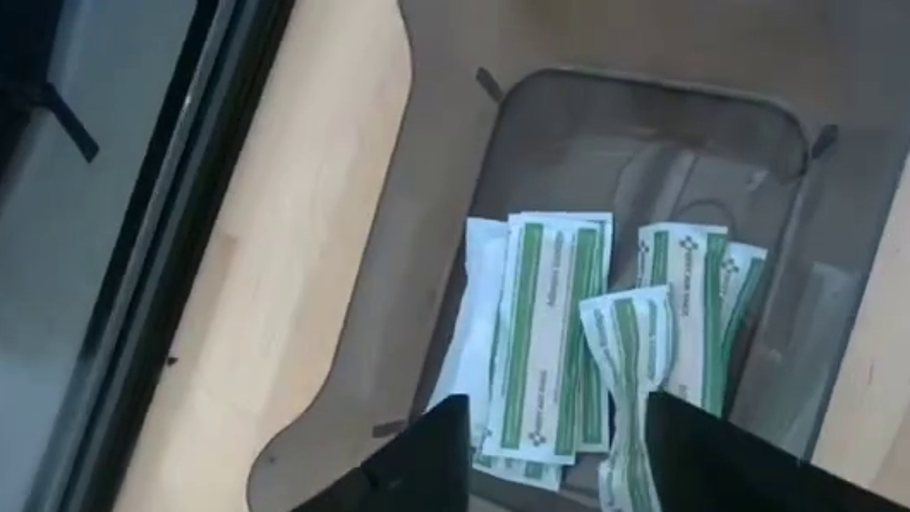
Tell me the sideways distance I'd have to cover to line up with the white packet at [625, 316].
3.3 centimetres right, approximately.
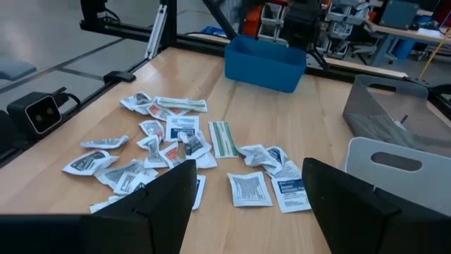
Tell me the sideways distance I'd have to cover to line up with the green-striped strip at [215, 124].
3.1 centimetres left, approximately.
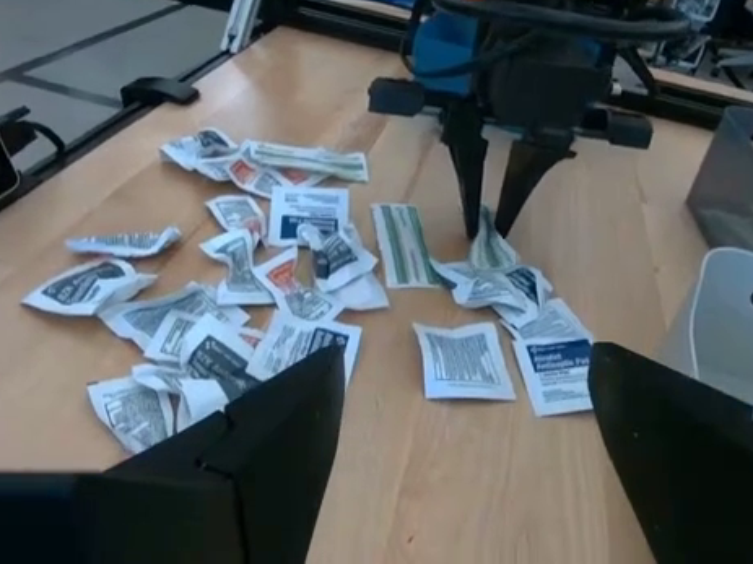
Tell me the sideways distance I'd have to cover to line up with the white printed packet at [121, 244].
18.1 centimetres left, approximately.
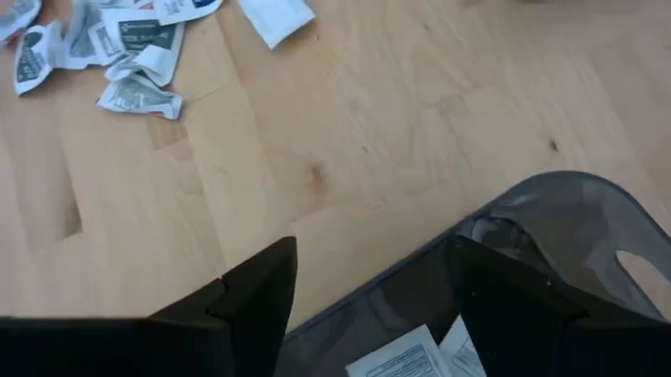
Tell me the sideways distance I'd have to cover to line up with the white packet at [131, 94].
15.2 centimetres left, approximately.
